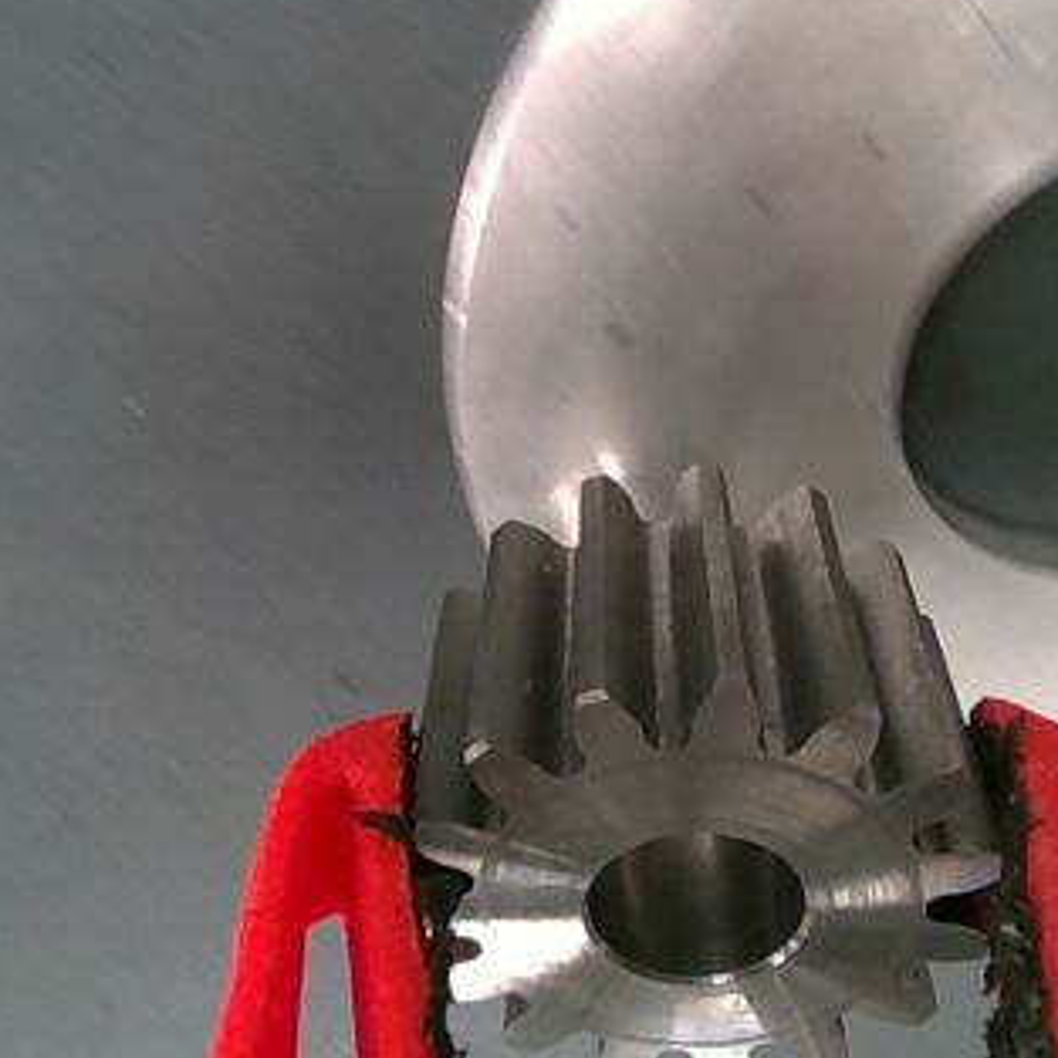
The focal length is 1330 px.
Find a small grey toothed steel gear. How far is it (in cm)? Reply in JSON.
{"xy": [698, 782], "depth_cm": 8.2}
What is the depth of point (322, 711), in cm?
16.0
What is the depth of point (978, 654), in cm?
14.8
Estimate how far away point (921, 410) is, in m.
0.14
